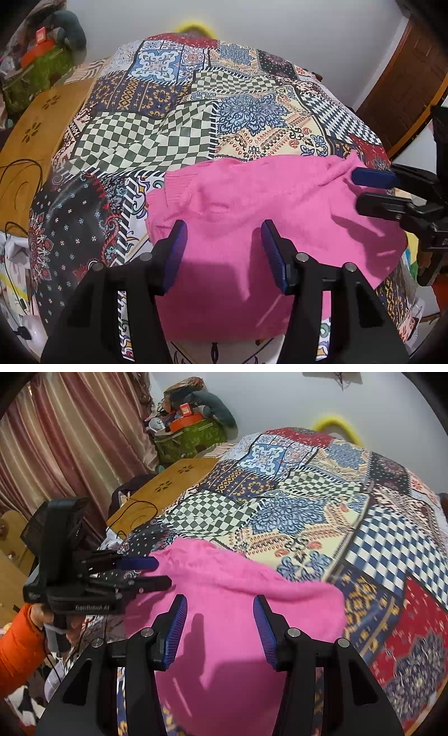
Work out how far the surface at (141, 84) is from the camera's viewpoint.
approximately 12.6 in

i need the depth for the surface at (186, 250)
approximately 4.5 in

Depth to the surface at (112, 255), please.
approximately 5.3 in

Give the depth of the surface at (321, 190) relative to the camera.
approximately 5.4 in

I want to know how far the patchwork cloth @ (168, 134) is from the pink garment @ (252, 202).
approximately 6.7 in

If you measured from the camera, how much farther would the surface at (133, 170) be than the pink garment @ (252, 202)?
approximately 2.0 in

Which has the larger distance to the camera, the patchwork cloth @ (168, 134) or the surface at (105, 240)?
the patchwork cloth @ (168, 134)

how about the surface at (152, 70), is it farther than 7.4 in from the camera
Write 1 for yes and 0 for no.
1

